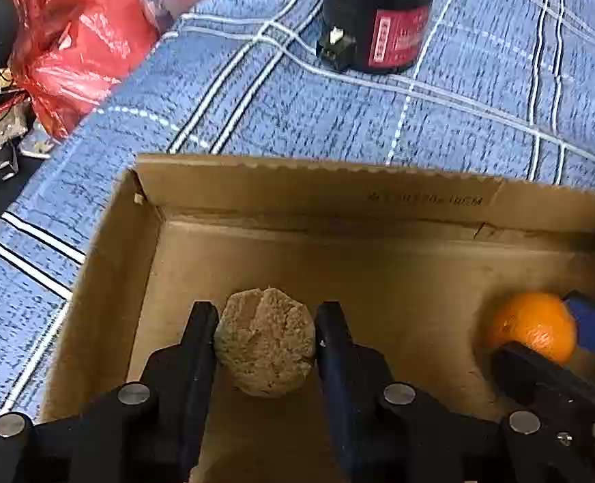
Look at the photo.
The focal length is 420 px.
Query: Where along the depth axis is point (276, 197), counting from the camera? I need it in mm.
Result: Around 142 millimeters
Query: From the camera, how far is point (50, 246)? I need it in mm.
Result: Around 145 millimeters
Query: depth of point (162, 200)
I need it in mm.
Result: Around 144 millimeters
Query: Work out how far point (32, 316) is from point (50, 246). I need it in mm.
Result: Around 29 millimeters
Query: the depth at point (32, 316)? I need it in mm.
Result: Around 131 millimeters
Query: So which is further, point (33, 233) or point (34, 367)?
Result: Point (33, 233)
